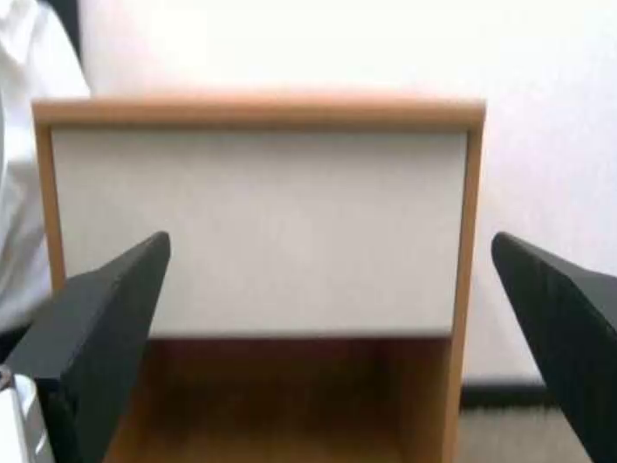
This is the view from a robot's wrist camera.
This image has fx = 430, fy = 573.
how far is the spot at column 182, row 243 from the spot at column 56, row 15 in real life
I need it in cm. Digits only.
40.1
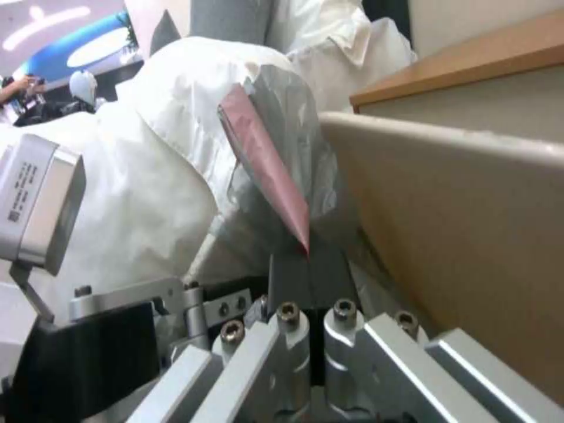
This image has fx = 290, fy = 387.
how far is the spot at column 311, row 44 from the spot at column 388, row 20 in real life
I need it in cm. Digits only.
21.5
